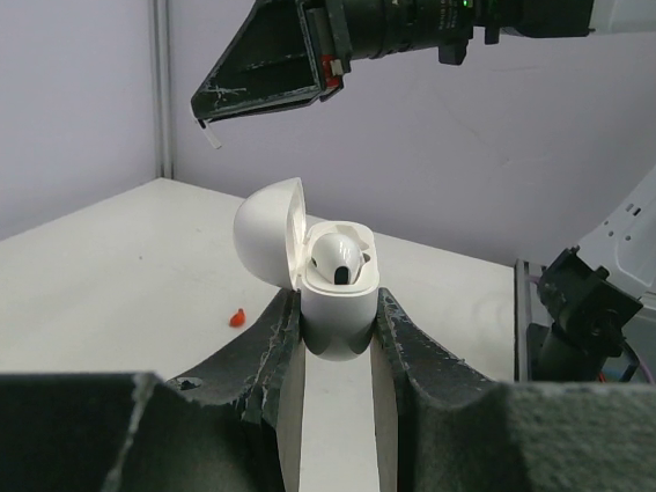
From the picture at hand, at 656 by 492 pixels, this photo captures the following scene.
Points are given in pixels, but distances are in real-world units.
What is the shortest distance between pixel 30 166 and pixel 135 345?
1.257 ft

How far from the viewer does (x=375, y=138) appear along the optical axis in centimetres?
79.3

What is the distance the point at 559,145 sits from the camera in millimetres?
697

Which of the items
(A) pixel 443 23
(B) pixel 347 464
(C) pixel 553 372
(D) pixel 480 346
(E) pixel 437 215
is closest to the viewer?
(A) pixel 443 23

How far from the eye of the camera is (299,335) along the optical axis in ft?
0.380

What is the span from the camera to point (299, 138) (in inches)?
33.13

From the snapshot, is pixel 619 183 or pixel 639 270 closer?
pixel 639 270

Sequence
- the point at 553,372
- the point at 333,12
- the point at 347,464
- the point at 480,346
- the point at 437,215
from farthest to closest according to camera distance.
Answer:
the point at 437,215 → the point at 480,346 → the point at 553,372 → the point at 347,464 → the point at 333,12

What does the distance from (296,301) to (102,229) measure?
26.38 inches

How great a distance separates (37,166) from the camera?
69.0cm

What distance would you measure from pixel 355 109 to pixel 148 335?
19.78 inches

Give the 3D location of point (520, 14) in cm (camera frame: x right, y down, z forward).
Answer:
(13.0, -15.6, 29.9)

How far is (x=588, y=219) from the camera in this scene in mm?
723

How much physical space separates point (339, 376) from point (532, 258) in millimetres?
471

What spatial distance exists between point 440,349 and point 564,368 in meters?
0.453

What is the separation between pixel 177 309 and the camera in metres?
0.547

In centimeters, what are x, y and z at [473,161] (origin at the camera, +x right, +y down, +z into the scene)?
(24.4, -14.1, 75.1)

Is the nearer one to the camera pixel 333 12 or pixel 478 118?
pixel 333 12

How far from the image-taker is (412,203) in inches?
32.03

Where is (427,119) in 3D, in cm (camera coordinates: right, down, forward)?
(16.6, -21.1, 75.1)

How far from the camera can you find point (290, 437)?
0.105m

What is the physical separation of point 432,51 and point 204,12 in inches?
16.35

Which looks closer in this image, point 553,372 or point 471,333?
point 553,372
